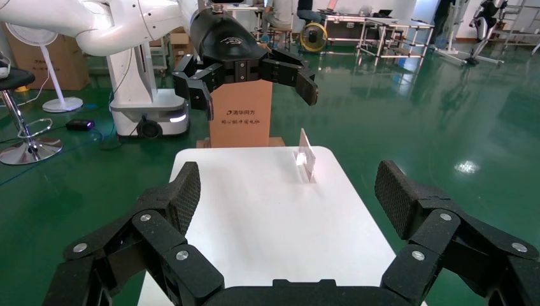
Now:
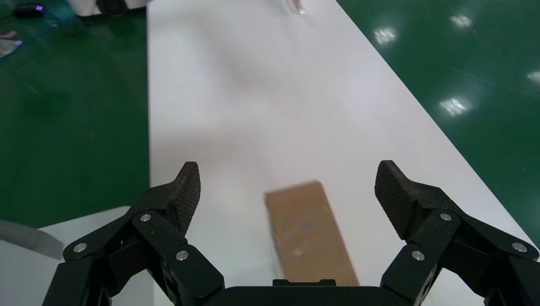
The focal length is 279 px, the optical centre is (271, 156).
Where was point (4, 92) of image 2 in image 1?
[25, 194]
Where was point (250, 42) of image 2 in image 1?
[261, 204]
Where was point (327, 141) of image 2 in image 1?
out of view
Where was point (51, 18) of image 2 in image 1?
[94, 133]
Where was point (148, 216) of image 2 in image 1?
on the gripper
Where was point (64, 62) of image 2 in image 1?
[90, 173]
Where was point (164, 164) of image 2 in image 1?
out of view
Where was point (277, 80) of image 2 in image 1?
[282, 252]
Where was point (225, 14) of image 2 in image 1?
[243, 170]
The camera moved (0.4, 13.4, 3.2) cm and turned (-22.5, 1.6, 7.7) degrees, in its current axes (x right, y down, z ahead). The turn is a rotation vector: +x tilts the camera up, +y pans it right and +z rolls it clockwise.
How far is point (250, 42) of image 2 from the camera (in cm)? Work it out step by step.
In image 1: (261, 204)
Lens distortion: small
With the camera's turn undone = (261, 204) rotated by (22.5, -1.6, -7.7) degrees = (252, 95)
Disparity in y = 95 - 42 = 53 px
Pixels from centre = 95 - 156 = -61 px
Depth = (focal length * move down - pixels from centre * move ahead) / disparity = (279 * 13.4 - (-61) * 3.2) / 53 = (3738.6 - (-195.2)) / 53 = 3933.8 / 53 = 74.2 cm
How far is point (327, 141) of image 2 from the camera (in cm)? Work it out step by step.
In image 1: out of view, so can't triangulate
Estimated depth: about 55.1 cm
